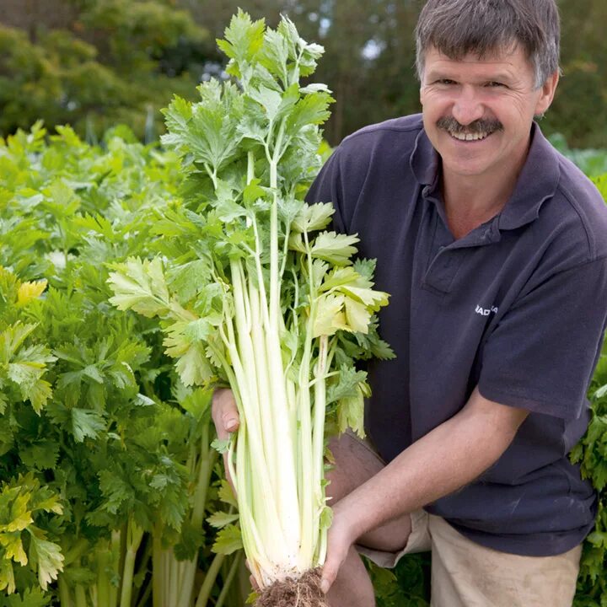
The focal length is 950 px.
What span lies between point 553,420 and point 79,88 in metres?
18.2

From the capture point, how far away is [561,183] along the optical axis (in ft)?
9.37

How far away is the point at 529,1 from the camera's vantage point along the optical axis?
2.68 metres

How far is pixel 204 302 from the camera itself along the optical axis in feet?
8.65

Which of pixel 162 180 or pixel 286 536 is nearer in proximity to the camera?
pixel 286 536

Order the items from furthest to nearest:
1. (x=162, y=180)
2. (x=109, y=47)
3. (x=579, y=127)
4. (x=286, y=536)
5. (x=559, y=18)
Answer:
(x=579, y=127) → (x=109, y=47) → (x=162, y=180) → (x=559, y=18) → (x=286, y=536)

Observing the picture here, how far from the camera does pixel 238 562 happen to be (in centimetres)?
346

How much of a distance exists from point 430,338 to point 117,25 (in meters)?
18.9

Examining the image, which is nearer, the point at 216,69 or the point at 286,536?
the point at 286,536

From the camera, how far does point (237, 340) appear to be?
2758 mm

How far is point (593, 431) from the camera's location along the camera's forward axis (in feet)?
10.3

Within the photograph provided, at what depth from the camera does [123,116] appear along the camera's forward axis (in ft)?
63.7

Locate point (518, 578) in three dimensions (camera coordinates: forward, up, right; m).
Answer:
(3.17, -0.92, 0.71)

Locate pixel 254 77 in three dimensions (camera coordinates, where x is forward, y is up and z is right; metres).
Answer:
(3.05, 0.72, -0.16)

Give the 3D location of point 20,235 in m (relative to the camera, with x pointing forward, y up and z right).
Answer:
(3.54, 0.25, -1.05)

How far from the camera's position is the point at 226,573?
359 cm

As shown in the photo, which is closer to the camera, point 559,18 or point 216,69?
point 559,18

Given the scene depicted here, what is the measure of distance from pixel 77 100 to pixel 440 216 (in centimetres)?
1796

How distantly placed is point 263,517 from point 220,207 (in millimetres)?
901

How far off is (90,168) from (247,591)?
8.84 ft

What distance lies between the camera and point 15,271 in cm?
334

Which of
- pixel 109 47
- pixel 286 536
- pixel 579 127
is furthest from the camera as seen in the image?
pixel 579 127

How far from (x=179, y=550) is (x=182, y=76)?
21.3 meters
